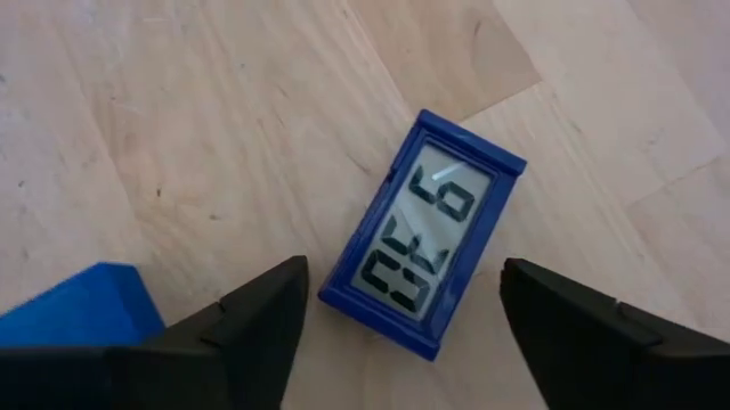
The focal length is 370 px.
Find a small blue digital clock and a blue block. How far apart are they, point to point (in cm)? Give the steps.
Small blue digital clock: at (428, 246), depth ~ 10.4 cm
Blue block: at (79, 308), depth ~ 9.3 cm
Difference in the image plane ~ 9.2 cm
Depth difference = 10.4 - 9.3 = 1.1 cm
Total distance = sqrt(difference in the image plane**2 + depth difference**2) = sqrt(9.2**2 + 1.1**2) = 9.3 cm
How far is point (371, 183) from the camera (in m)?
0.12
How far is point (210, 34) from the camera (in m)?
0.13
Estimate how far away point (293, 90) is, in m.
0.12
